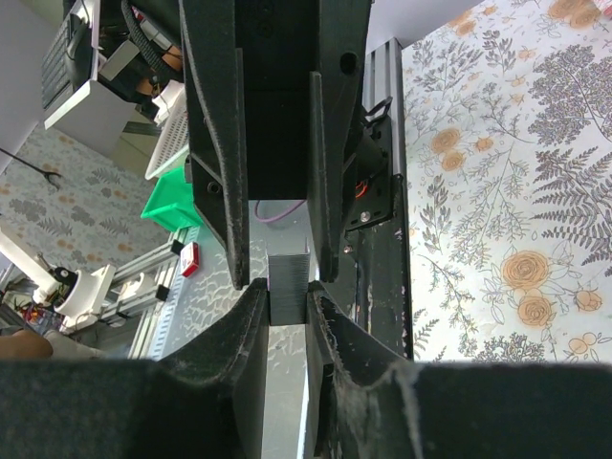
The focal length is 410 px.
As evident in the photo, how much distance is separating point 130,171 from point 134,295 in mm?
1730

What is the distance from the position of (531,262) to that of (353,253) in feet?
0.684

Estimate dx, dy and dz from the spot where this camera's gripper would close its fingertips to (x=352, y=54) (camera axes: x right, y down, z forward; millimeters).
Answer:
(24, -85, 6)

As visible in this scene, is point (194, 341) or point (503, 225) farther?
point (503, 225)

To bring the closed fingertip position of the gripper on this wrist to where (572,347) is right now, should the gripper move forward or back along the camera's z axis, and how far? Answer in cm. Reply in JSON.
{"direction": "forward", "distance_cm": 18.1}

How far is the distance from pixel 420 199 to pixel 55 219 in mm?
1999

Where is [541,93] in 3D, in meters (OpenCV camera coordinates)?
(0.267, -0.155, 0.478)

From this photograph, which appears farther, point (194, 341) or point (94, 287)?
point (94, 287)

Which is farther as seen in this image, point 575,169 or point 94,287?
point 94,287

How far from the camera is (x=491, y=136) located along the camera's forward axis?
19.39 inches

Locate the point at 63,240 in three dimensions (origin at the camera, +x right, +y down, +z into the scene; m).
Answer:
(-1.182, 0.054, 1.960)

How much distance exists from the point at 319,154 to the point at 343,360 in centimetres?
8.4

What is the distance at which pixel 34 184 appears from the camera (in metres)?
1.968

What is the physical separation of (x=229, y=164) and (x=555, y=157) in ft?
1.326

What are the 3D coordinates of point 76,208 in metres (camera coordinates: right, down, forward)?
(-1.173, -0.105, 2.064)

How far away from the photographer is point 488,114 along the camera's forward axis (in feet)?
1.684

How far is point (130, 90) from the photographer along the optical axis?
1.397 meters

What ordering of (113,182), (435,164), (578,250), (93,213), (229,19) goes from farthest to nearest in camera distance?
(113,182) → (93,213) → (435,164) → (578,250) → (229,19)

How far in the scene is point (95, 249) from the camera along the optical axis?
2046 millimetres

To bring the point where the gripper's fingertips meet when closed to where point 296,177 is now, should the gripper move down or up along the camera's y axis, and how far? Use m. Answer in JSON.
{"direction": "up", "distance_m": 0.045}

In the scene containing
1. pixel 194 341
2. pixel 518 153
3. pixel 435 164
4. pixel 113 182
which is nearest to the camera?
pixel 194 341

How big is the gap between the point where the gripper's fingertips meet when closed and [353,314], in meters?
0.347

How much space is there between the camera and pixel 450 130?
541 mm

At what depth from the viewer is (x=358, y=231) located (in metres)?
0.550

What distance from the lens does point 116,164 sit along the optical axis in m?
2.336

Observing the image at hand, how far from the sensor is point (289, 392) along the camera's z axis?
0.484 m

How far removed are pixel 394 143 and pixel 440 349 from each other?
30.2 centimetres
